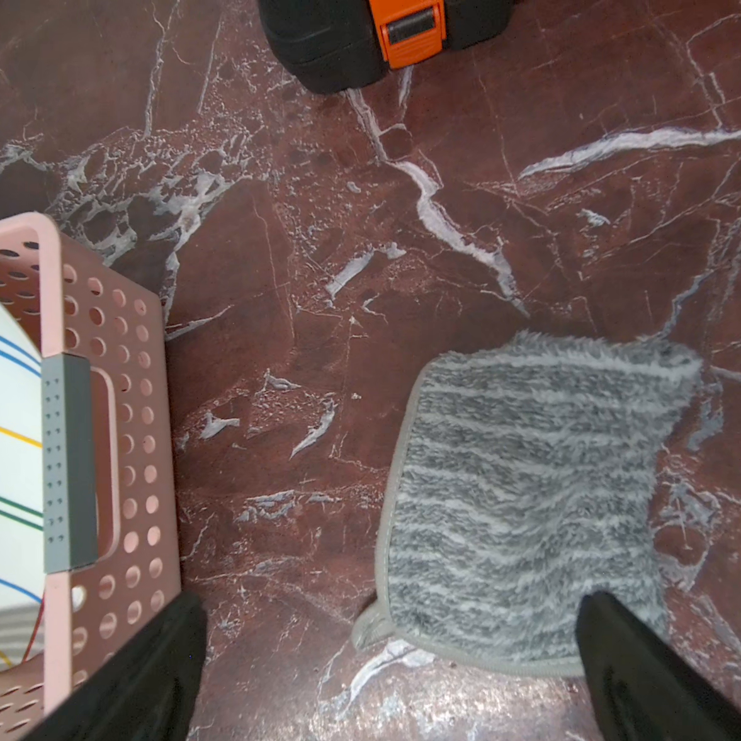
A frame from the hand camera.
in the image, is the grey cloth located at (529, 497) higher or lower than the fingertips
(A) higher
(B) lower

A

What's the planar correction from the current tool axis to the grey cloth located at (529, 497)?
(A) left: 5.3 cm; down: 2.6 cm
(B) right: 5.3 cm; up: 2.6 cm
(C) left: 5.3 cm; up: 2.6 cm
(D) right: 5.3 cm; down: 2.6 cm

D

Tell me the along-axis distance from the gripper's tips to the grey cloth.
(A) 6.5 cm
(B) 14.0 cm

A

